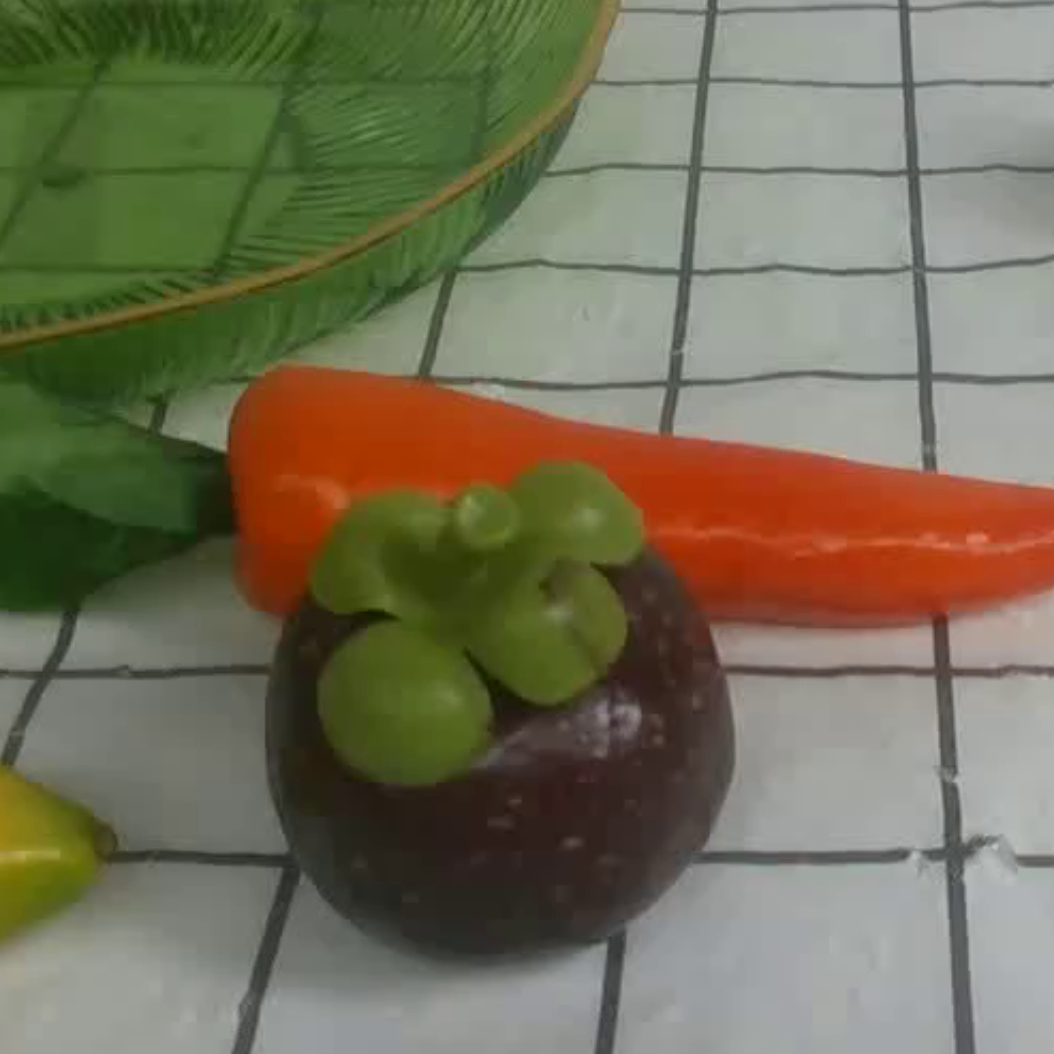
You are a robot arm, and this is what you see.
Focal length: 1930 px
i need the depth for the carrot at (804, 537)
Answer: 319 millimeters
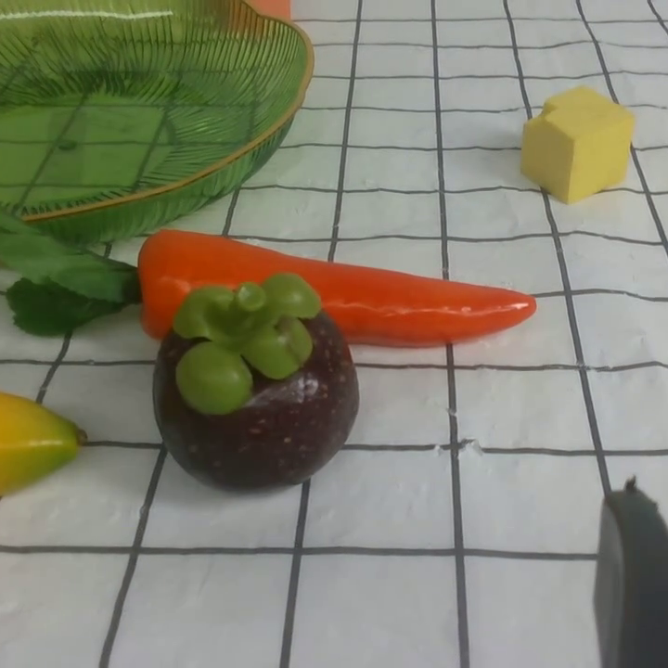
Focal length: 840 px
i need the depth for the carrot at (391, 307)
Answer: 317 millimeters
